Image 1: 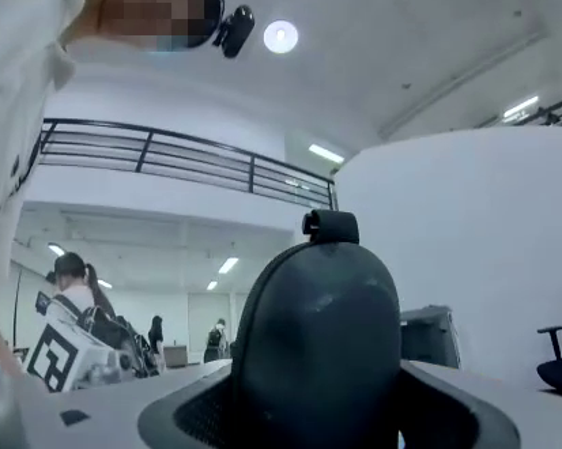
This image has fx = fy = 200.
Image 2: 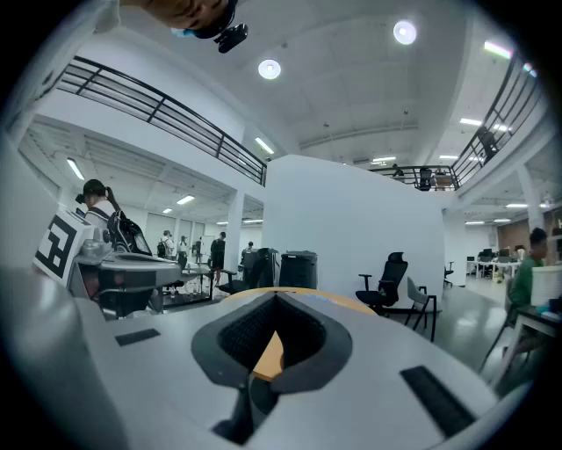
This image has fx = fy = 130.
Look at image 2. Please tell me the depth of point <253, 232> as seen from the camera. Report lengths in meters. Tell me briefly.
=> Approximately 4.19 m.
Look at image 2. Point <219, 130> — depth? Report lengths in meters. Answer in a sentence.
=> I'd say 2.36 m.
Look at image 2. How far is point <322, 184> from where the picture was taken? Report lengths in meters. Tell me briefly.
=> Roughly 2.54 m from the viewpoint.
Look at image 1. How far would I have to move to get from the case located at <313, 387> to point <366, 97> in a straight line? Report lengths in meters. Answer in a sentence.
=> The distance is about 4.95 m.
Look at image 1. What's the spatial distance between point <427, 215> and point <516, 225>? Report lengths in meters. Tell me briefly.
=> About 0.87 m apart.
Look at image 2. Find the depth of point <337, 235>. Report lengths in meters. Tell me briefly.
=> 2.25 m from the camera.
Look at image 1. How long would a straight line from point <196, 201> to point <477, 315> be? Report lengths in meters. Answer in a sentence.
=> I get 3.13 m.
